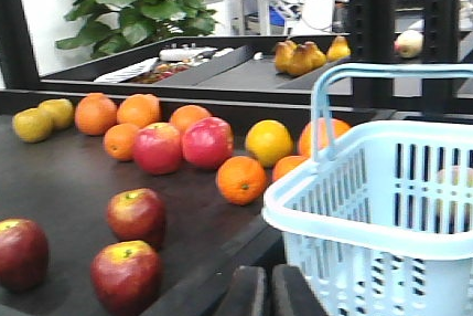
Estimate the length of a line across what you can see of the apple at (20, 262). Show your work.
Real size ~ 8.7 cm
Endpoints: (0, 221), (32, 286)
Size in pixels = sqrt((32 - 0)**2 + (286 - 221)**2) = 72 px
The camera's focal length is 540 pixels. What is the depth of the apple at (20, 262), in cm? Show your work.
Depth = focal length * real size / size in pixels = 540 * 8.7 / 72 = 65.2 cm
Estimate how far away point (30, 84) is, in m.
1.588
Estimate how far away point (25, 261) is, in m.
0.645
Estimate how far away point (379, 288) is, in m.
0.450
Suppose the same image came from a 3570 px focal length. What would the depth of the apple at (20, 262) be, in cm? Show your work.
Depth = focal length * real size / size in pixels = 3570 * 8.7 / 72 = 431.4 cm
